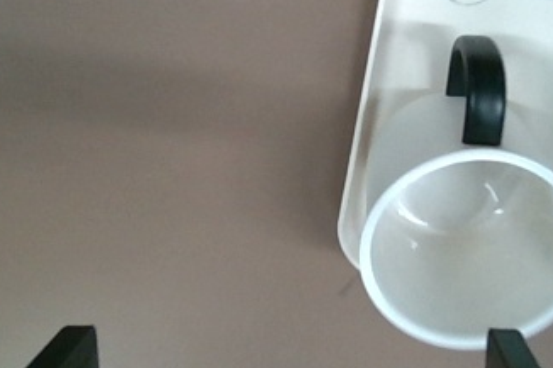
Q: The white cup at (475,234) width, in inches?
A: The white cup at (475,234): about 3.5 in.
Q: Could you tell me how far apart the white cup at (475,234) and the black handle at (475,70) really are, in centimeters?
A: About 12.6 cm, straight-line.
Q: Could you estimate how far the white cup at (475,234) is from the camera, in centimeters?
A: Approximately 35.3 cm.
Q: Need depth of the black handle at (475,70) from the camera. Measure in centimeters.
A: Roughly 25.9 cm.
